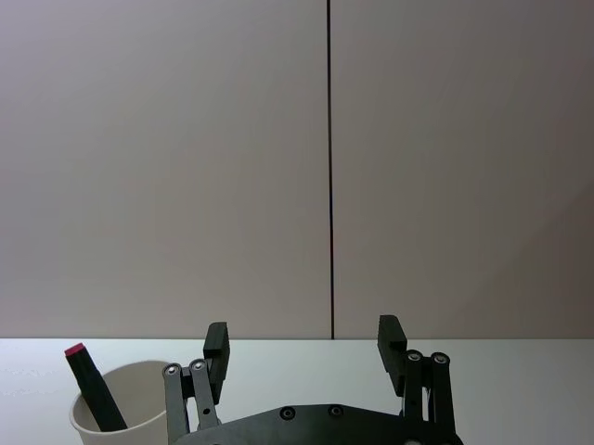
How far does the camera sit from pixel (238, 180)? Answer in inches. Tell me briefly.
Looks like 20.1 inches.
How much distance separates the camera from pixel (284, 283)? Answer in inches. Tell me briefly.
I'd say 21.5 inches.
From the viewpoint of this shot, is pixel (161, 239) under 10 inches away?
No
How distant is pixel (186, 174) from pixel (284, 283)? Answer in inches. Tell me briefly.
Just about 8.3 inches.
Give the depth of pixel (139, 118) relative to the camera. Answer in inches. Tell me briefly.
The camera is 19.6 inches from pixel (139, 118).
